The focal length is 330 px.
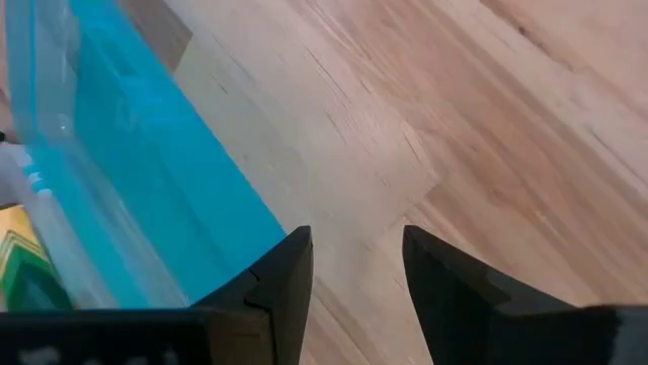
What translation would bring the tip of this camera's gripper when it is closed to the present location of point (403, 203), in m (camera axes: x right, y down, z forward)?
(0.018, -0.011, 0.021)

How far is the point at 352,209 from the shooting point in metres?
0.141

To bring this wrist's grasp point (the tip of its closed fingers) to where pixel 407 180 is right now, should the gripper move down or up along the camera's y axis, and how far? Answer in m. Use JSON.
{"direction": "up", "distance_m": 0.020}

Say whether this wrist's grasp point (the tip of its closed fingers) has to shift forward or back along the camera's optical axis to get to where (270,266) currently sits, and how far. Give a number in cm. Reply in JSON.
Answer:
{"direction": "back", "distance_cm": 3.4}

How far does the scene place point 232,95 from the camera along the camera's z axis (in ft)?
0.528

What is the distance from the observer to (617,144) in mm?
96

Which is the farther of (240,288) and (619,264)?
(619,264)

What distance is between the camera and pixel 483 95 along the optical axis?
0.110 metres

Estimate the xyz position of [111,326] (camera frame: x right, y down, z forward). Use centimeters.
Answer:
(-2.3, 1.5, 3.5)

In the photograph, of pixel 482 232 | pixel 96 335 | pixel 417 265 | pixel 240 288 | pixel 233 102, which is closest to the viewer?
pixel 96 335

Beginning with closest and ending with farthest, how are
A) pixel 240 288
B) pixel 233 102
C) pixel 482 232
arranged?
pixel 240 288 → pixel 482 232 → pixel 233 102

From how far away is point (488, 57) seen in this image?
107 mm

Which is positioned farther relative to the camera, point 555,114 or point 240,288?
point 555,114

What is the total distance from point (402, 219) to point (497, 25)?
0.074 m

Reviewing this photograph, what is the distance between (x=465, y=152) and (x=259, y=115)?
9.2 centimetres

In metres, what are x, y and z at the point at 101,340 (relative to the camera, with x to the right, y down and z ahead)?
(-0.025, 0.017, 0.035)

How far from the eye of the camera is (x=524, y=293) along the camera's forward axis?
62 mm

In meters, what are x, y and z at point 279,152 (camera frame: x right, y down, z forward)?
(-0.023, -0.015, 0.153)

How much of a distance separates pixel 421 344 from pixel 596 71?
11.5 centimetres

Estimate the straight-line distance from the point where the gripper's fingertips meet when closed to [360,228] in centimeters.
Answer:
3.1

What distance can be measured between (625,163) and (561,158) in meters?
0.016

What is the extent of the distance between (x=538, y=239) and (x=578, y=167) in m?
0.026

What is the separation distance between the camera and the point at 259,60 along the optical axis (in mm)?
150

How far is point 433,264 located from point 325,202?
0.237 ft

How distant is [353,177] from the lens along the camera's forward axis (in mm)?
138

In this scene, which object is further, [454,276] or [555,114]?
[555,114]

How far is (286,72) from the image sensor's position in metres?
0.144
